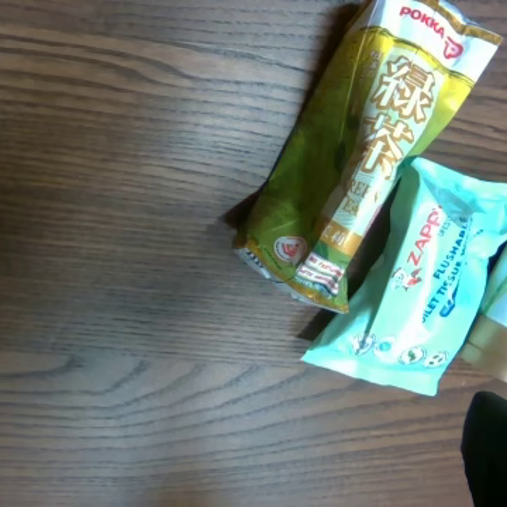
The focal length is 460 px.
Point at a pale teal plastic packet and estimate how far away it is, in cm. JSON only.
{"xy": [390, 344], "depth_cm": 23.1}
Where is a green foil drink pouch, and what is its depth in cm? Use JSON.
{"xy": [413, 55], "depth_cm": 17.1}
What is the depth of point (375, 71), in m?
0.174
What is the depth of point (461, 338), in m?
0.236
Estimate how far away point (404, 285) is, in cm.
21.9
